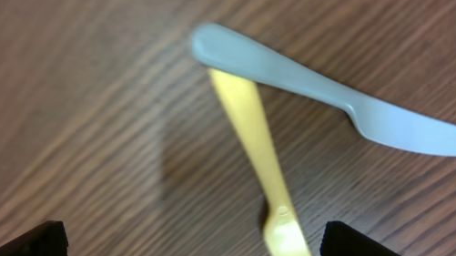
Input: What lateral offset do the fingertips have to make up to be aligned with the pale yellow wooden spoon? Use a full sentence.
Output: Measured left/right from the fingertips, the pale yellow wooden spoon sits 28 mm to the right.
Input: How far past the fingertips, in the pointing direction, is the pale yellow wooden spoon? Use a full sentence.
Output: In the pointing direction, the distance still to close between the jaws and the pale yellow wooden spoon is 94 mm.
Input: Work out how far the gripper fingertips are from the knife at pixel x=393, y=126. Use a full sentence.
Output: The knife at pixel x=393, y=126 is located 139 mm from the end effector's fingertips.
